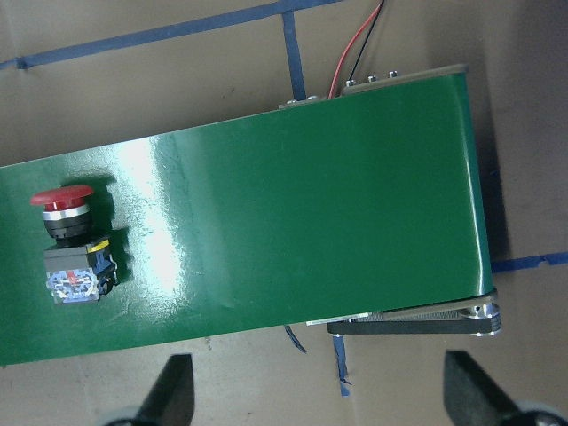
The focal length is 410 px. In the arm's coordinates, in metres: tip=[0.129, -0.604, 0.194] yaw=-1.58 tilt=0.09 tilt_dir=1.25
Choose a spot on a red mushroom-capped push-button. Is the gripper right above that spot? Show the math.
Red mushroom-capped push-button: at (67, 197)
Where the gripper would land: (320, 279)
Gap right in the image ≈ -0.172 m
Gap up in the image ≈ 0.061 m
Image right, in the arm's axes = (cos(yaw), sin(yaw)) = (cos(-1.58), sin(-1.58)) = (-0.009, -1.000)
Image up, in the arm's axes = (-sin(yaw), cos(yaw)) = (1.000, -0.009)
Move = gap right × image right + gap up × image up = -0.172 × (-0.009, -1.000) + 0.061 × (1.000, -0.009) = (0.063, 0.171) m
Target = tip + move = (0.129, -0.604) + (0.063, 0.171) = (0.192, -0.433) m
Length of the move = √(0.063² + 0.171²) = 0.182 m
Lined up (within 0.02 m)? 0.182 ≥ 0.02, so no
